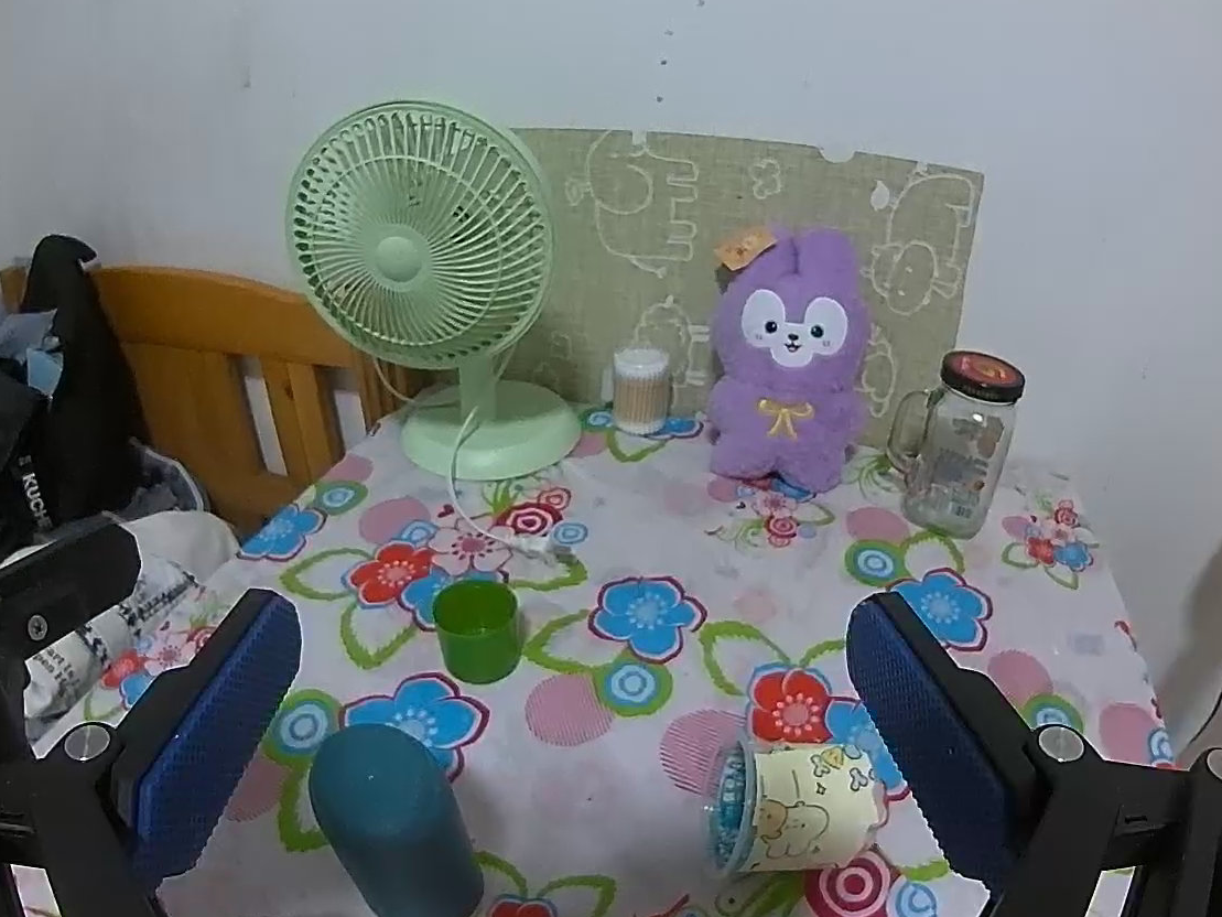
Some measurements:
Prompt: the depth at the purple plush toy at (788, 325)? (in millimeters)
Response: Close to 544 millimeters.

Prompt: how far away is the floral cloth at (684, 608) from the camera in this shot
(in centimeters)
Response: Maybe 44.9 centimeters.

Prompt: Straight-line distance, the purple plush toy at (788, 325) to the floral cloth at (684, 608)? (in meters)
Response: That's roughly 0.249 meters.

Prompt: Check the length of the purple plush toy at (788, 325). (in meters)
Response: I'd say 0.216 meters.

